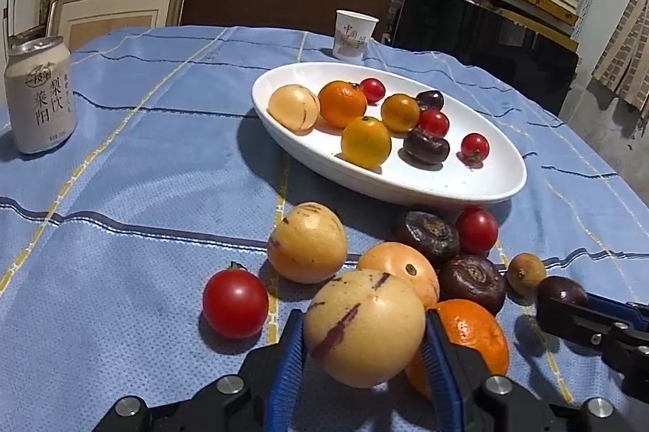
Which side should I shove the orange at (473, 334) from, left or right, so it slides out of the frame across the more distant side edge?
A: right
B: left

A: right

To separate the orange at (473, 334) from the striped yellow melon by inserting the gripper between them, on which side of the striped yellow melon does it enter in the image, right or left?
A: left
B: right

B: right

